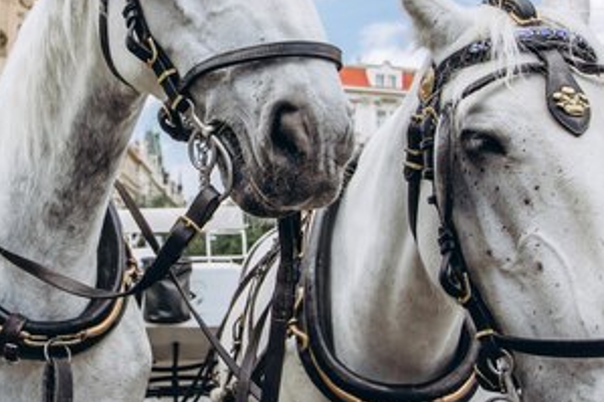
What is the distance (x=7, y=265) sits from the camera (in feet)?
5.99

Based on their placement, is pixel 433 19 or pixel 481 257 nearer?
pixel 481 257

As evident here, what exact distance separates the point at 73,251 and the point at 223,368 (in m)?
1.33

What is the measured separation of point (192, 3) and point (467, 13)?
2.81 feet

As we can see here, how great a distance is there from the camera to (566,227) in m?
1.46

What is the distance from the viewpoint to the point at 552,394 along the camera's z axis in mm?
1450

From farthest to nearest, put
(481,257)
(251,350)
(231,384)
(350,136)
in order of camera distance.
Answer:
(231,384) > (251,350) > (481,257) > (350,136)

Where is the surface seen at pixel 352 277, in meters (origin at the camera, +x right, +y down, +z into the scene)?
(0.14, 0.22, 2.25)

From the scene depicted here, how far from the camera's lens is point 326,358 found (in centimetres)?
218

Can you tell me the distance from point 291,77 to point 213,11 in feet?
0.80

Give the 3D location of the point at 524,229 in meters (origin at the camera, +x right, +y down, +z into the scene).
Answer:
(0.42, 0.05, 1.52)

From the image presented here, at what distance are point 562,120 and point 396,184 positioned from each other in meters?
0.63

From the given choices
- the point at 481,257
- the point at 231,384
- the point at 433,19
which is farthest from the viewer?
the point at 231,384

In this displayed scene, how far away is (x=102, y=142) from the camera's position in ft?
5.72

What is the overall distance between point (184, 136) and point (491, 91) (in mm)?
664

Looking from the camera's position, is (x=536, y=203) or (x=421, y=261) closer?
(x=536, y=203)

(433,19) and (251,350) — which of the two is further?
(251,350)

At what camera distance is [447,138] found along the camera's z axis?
1664mm

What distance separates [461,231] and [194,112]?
64cm

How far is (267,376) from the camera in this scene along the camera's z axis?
2088 mm

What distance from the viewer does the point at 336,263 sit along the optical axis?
2401 millimetres

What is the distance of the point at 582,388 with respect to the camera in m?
1.40

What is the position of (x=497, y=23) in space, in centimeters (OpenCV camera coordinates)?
(45, -42, 177)
